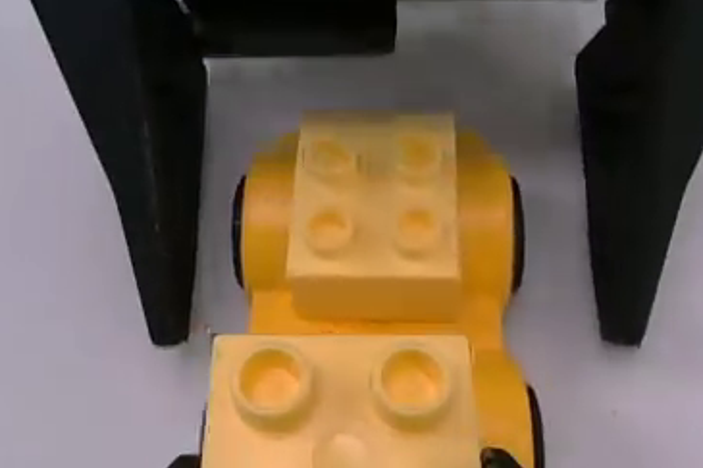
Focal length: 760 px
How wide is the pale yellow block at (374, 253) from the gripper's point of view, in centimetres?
~3.1 centimetres.

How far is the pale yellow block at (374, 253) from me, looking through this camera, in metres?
~0.138 metres.

